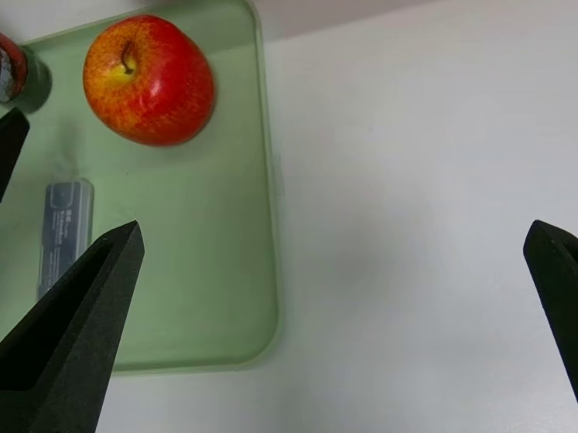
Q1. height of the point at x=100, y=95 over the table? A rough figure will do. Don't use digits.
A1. Seven centimetres.

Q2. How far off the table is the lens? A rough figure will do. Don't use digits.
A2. Thirty-two centimetres.

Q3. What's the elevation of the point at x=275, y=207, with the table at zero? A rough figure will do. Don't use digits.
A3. Zero centimetres.

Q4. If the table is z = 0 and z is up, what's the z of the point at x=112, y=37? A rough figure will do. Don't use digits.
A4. Seven centimetres.

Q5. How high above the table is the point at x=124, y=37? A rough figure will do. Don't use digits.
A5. Seven centimetres.

